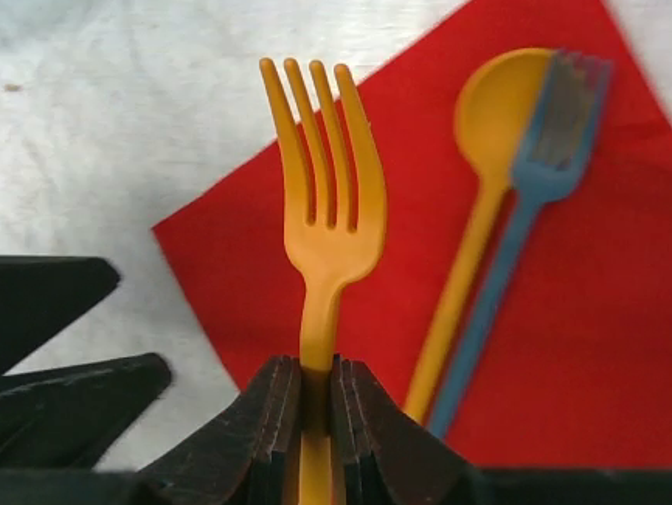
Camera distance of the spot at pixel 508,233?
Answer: around 214 millimeters
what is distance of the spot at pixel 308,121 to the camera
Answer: around 129 millimeters
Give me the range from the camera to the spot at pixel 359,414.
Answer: around 101 millimeters
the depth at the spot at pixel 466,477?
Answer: around 34 millimeters
